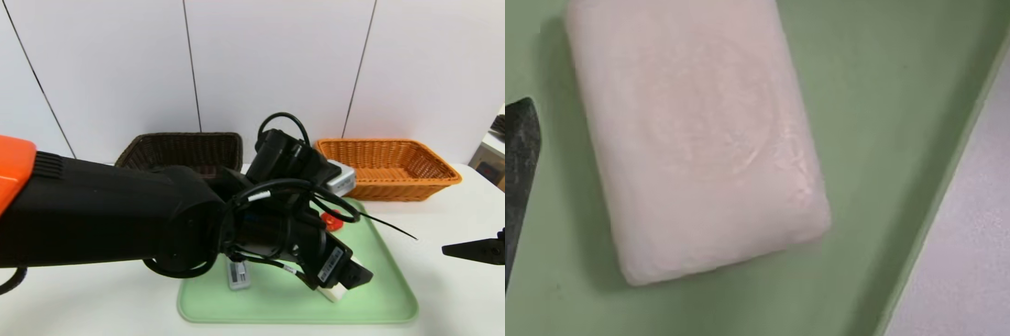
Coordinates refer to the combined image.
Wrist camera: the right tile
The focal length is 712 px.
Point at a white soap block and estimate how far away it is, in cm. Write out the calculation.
Position in the image: (698, 121)
Opposite edges: (590, 140), (799, 92)
Span in the image = sqrt((799 - 590)^2 + (140 - 92)^2) = 214 px
Physical span: about 5.8 cm
Depth = focal length * physical span / span in the image = 712 * 5.8 / 214 = 19.3 cm
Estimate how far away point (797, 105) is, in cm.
19.6
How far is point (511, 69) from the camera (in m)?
0.211
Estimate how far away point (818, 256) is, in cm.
21.6
